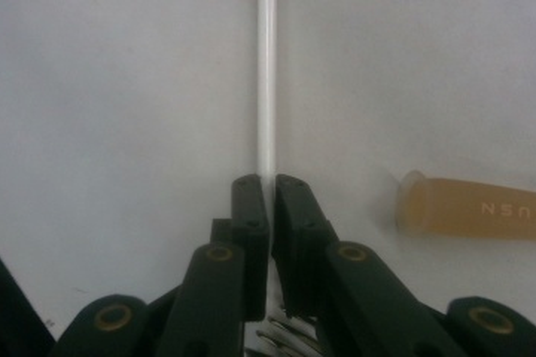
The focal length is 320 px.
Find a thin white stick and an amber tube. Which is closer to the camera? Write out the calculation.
Thin white stick: at (267, 115), depth ≈ 11.8 cm
Amber tube: at (445, 207), depth ≈ 9.6 cm
Comparison: 9.6 < 11.8
Closer to the camera: amber tube
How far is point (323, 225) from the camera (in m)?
0.074
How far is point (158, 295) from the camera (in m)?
0.117
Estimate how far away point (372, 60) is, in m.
0.116
